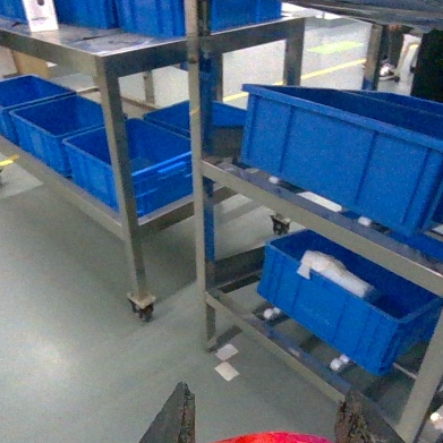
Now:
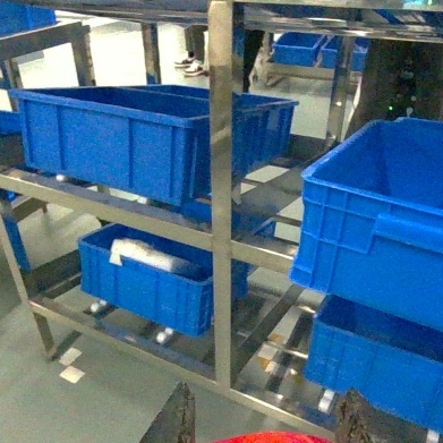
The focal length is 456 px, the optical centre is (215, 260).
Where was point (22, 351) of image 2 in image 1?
[183, 334]
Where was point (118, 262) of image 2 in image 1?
[306, 275]
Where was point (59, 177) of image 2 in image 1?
[273, 179]
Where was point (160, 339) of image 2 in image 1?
[334, 366]
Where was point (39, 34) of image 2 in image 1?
[264, 28]
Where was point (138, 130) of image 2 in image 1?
[382, 146]
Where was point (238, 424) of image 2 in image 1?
out of view
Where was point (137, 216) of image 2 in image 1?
[355, 237]
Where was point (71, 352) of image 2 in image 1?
[228, 348]
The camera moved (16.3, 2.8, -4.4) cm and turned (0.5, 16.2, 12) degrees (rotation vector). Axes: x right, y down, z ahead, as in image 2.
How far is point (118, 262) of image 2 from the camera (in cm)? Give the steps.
Match in image 1: (306, 275)
Lens distortion: small
Without the rotation = (306, 275) rotated by (-0.5, -16.2, -12) degrees = (178, 273)
Disparity in x = 178 - 118 = 60 px
Pixels from centre = 178 - 215 = -37 px
Depth = (focal length * move right - pixels from centre * move ahead) / disparity = (456 * 16.3 - (-37) * (-4.4)) / 60 = (7432.8 - 162.8) / 60 = 7270 / 60 = 121.2 cm
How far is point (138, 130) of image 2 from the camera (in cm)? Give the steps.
Match in image 1: (382, 146)
Lens distortion: small
Without the rotation = (382, 146) rotated by (-0.5, -16.2, -12) degrees = (222, 139)
Disparity in x = 222 - 138 = 84 px
Pixels from centre = 222 - 215 = 7 px
Depth = (focal length * move right - pixels from centre * move ahead) / disparity = (456 * 16.3 - 7 * (-4.4)) / 84 = (7432.8 - (-30.8)) / 84 = 7463.6 / 84 = 88.9 cm
